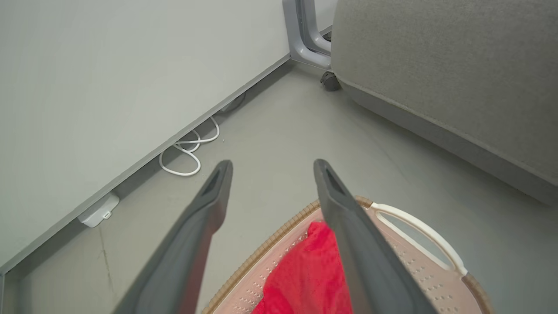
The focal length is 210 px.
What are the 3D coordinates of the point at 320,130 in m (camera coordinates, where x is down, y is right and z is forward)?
(-0.052, 0.111, 0.571)

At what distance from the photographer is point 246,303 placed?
11.85 inches

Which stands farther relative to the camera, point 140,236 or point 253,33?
point 253,33

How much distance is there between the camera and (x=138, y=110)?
46.1 centimetres

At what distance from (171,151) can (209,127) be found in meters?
0.130

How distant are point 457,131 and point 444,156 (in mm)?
135

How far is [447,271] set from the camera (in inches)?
9.00

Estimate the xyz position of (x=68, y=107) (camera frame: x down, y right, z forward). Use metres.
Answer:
(-0.076, -0.386, 0.374)

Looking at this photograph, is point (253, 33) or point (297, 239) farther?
point (253, 33)

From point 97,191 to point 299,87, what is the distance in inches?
24.15

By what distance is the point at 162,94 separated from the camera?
0.479 m

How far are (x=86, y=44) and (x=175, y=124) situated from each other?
0.760 feet

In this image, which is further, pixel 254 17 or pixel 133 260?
pixel 254 17

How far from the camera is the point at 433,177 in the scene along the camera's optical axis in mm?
434

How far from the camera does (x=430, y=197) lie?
0.413 meters

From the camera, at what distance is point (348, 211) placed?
0.229ft

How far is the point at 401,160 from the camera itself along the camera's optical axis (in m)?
0.472

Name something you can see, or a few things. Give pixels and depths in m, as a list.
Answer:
- caster [329, 81]: 0.637 m
- small white box [97, 211]: 0.518 m
